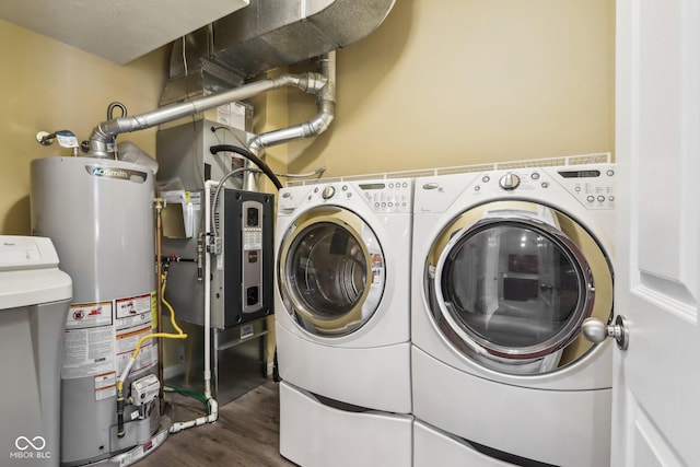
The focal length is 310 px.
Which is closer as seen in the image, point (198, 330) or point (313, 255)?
point (313, 255)

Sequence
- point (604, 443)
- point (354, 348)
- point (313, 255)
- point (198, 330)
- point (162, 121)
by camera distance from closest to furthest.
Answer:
point (604, 443), point (354, 348), point (313, 255), point (162, 121), point (198, 330)

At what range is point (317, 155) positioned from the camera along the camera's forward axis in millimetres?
2320

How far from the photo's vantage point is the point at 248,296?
1.93 metres

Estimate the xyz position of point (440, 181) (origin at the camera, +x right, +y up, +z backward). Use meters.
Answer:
(0.32, 0.18, -1.10)

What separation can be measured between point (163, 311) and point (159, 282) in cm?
50

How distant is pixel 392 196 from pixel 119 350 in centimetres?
136

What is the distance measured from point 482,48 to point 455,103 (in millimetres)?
301

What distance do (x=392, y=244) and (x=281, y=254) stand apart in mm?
511

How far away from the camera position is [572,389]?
87 cm

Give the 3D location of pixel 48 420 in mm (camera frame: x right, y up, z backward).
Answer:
(-1084, -673, -1131)

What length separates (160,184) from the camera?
2.14 meters

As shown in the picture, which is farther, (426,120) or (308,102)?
(308,102)

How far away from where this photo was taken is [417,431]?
113 centimetres

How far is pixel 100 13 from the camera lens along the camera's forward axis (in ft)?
4.90

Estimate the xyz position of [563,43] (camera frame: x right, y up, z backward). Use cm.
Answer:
(103, 92, -151)

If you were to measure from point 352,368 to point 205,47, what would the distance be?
207 centimetres

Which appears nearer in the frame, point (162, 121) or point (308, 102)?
point (162, 121)

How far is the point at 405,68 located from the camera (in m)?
1.96

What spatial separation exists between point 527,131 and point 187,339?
239 cm

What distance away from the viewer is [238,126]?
2248mm

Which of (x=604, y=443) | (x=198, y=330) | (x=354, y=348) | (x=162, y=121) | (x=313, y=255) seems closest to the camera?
(x=604, y=443)

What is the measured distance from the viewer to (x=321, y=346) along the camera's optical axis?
50.4 inches
